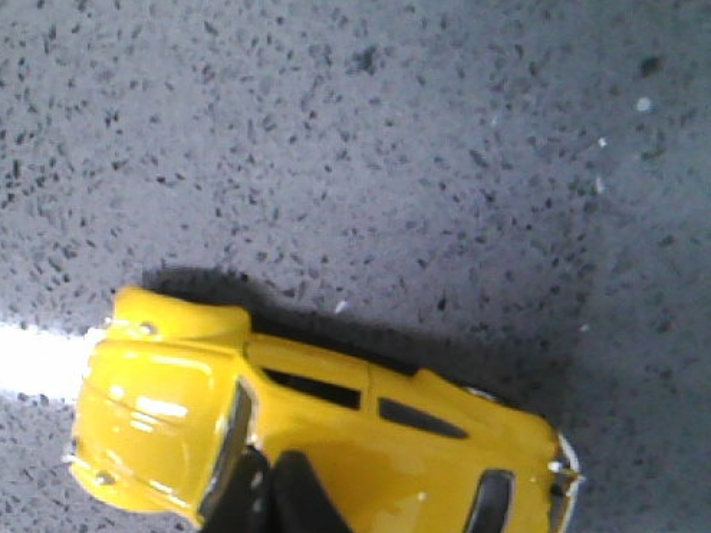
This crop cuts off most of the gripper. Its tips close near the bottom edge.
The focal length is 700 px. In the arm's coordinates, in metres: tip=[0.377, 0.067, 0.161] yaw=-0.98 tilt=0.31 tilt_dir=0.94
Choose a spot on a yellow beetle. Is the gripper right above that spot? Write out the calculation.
Yellow beetle: at (454, 483)
Where the gripper would land: (296, 434)
Gap right in the image: about 0.031 m
Gap up in the image: about -0.002 m
Image right, in the arm's axes = (cos(yaw), sin(yaw)) = (cos(-0.98), sin(-0.98)) = (0.557, -0.830)
Image up, in the arm's axes = (-sin(yaw), cos(yaw)) = (0.830, 0.557)
Move = gap right * image right + gap up * image up = 0.031 * (0.557, -0.830) + (-0.002) * (0.830, 0.557) = (0.016, -0.027) m
Target = tip + move = (0.377, 0.067) + (0.016, -0.027) = (0.393, 0.040) m
Distance to move = sqrt(0.016^2 + (-0.027)^2) = 0.031 m
Lined up (within 0.02 m)? 0.031 >= 0.02, so no
